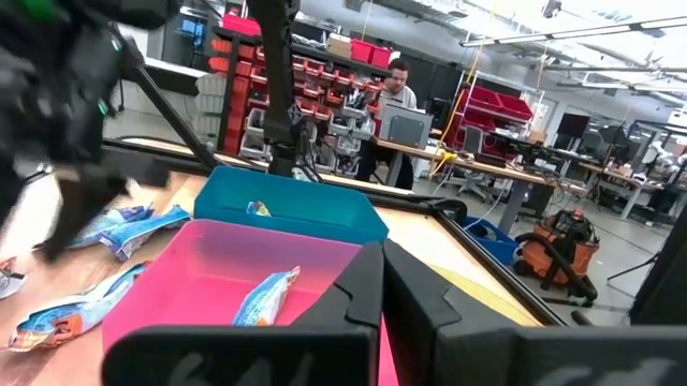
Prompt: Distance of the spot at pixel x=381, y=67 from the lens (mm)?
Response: 2238

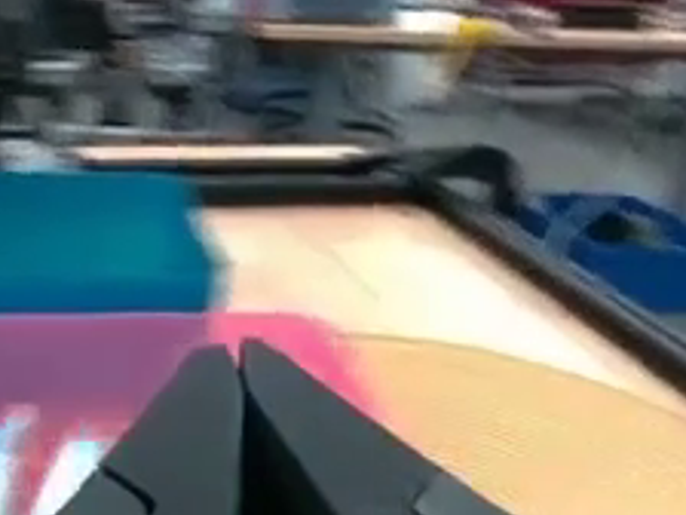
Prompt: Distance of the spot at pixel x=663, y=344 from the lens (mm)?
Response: 583

